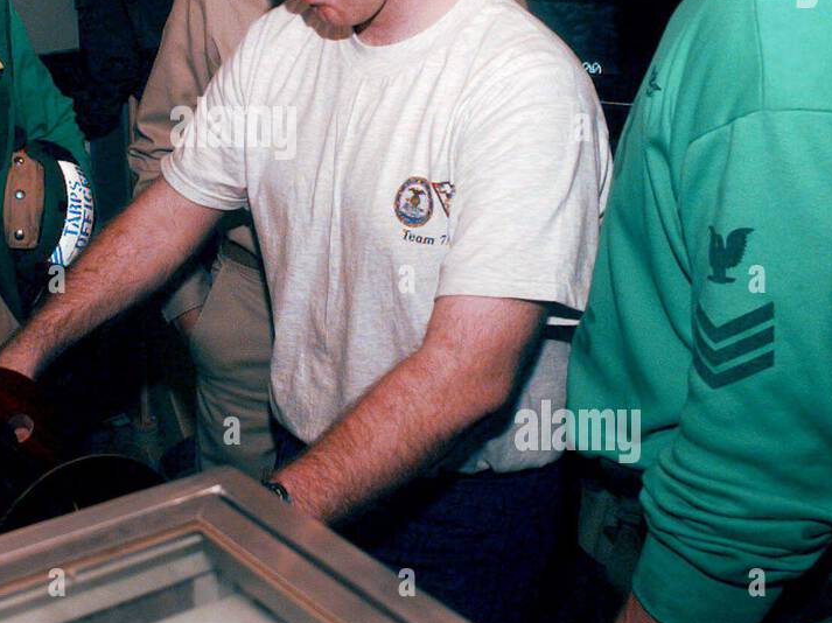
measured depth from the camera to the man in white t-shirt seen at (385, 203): 2.08 m
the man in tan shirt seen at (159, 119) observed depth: 2.82 m
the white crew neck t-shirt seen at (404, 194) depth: 2.07 m
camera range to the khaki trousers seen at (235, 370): 2.74 m
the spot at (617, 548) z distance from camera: 1.98 m
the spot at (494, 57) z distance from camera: 2.05 m
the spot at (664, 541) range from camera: 1.77 m
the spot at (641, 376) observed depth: 1.85 m
